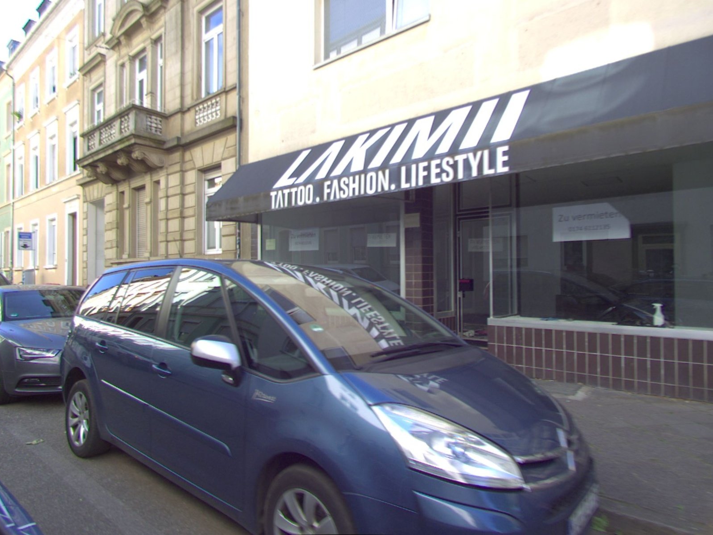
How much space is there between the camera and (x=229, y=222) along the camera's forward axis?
9.91 meters

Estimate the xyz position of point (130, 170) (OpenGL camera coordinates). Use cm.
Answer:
(-669, 280, -1296)

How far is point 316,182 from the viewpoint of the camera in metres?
6.55

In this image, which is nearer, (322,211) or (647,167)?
(647,167)

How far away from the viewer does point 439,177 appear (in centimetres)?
529

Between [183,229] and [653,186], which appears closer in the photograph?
[653,186]

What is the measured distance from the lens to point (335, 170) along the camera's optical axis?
647cm

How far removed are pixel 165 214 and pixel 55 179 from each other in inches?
387

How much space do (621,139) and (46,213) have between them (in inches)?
838

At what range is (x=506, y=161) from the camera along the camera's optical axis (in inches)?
189

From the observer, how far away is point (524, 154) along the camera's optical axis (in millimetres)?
4658

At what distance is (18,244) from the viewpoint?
70.8ft

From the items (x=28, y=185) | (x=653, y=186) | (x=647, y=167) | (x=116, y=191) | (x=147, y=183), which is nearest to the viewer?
(x=647, y=167)

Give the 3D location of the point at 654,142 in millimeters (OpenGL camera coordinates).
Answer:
(2605, 1060, -3969)

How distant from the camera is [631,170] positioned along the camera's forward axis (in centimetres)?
820

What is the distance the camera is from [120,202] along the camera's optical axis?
1356 centimetres

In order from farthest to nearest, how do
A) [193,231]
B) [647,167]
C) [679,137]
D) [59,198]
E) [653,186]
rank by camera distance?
1. [59,198]
2. [193,231]
3. [653,186]
4. [647,167]
5. [679,137]

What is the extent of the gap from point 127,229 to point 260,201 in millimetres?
7628

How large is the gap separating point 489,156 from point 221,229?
6.81 metres

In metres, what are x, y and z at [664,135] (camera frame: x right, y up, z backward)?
(2.66, 1.11, -3.93)

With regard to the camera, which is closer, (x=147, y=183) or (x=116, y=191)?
(x=147, y=183)

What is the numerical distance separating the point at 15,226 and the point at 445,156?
2445 cm

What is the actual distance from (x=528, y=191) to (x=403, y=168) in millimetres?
5391
